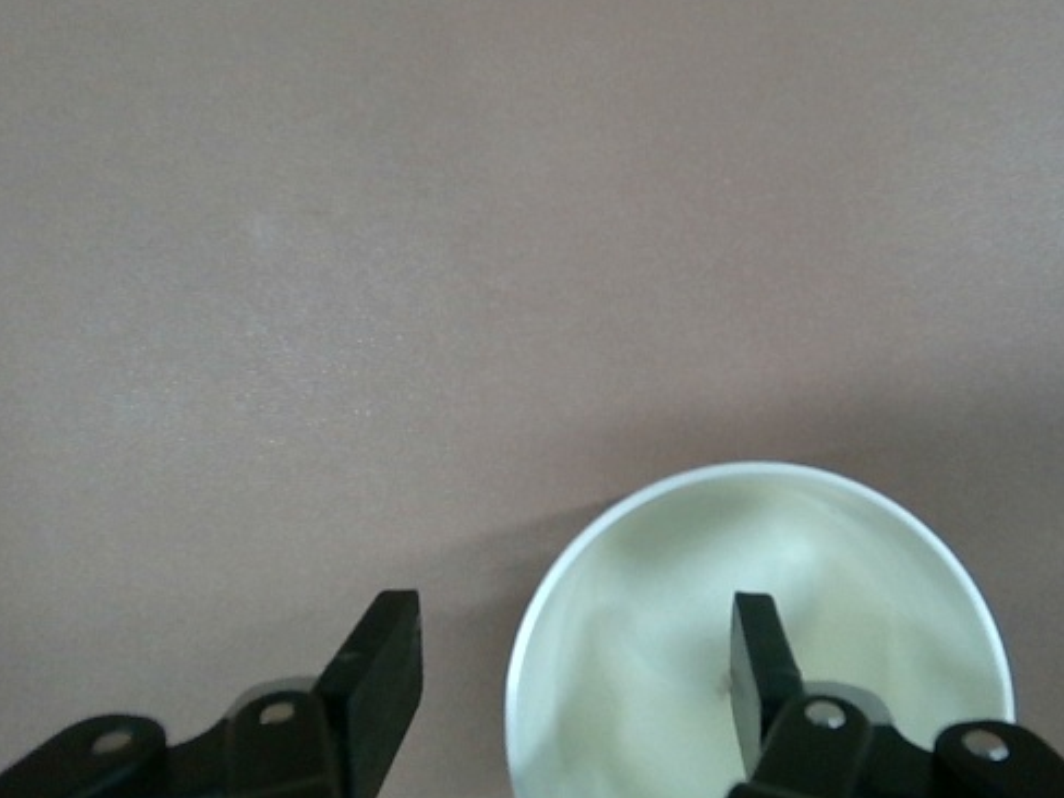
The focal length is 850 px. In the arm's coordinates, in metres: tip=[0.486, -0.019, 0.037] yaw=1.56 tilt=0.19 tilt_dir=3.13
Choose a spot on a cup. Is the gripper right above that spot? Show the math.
Cup: pixel (622, 731)
Spot straight below the gripper: (579, 634)
Gap right in the image: about 0.009 m
Gap up in the image: about -0.023 m
Image right, in the arm's axes = (cos(yaw), sin(yaw)) = (cos(1.56), sin(1.56)) = (0.011, 1.000)
Image up, in the arm's axes = (-sin(yaw), cos(yaw)) = (-1.000, 0.011)
Move = gap right * image right + gap up * image up = 0.009 * (0.011, 1.000) + (-0.023) * (-1.000, 0.011) = (0.023, 0.009) m
Target = tip + move = (0.486, -0.019) + (0.023, 0.009) = (0.509, -0.010) m
Distance to move = sqrt(0.023^2 + 0.009^2) = 0.025 m
Lined up (within 0.02 m)? 0.025 >= 0.02, so no
